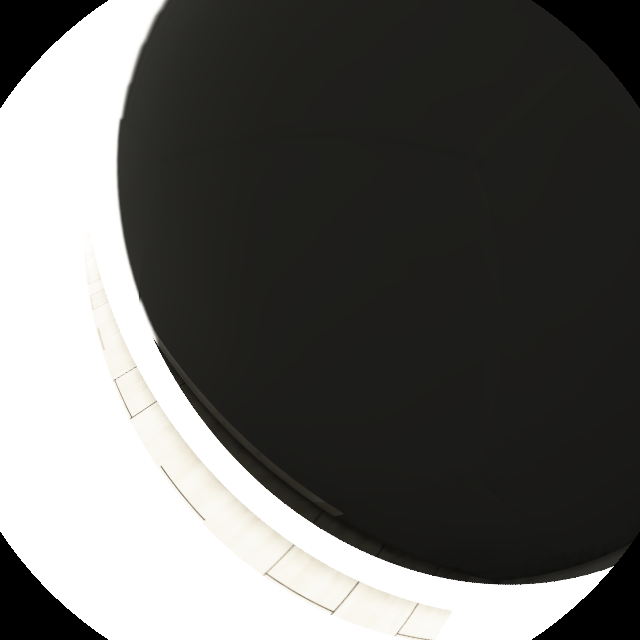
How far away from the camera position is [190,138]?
5.73 inches

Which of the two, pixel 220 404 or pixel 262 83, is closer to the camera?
pixel 262 83

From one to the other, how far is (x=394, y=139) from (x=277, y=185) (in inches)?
2.86

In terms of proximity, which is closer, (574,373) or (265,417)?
(574,373)

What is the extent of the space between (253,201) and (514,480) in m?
0.274

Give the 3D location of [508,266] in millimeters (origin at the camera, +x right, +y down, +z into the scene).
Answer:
(76, -22, 70)

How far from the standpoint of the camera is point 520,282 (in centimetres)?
6.9

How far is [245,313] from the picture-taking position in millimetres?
195

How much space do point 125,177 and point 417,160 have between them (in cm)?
59.5

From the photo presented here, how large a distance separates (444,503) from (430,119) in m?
0.283

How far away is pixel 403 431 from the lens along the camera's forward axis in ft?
0.468

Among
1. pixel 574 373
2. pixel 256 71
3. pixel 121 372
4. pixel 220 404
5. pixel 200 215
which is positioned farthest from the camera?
pixel 121 372

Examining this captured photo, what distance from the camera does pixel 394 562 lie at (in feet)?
0.887

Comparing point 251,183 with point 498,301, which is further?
point 251,183

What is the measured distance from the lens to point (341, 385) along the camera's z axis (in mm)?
160

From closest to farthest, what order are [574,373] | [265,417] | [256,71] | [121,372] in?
[574,373] < [256,71] < [265,417] < [121,372]

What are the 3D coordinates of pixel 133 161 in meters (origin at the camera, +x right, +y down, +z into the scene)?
(-0.351, -0.298, 0.259)

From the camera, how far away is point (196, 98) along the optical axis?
0.392 feet

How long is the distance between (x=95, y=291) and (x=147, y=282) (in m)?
0.817

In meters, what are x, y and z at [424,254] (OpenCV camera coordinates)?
(0.046, -0.029, 0.091)

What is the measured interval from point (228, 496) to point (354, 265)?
506mm

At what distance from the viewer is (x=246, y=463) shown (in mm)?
426

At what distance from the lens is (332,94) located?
0.247 feet
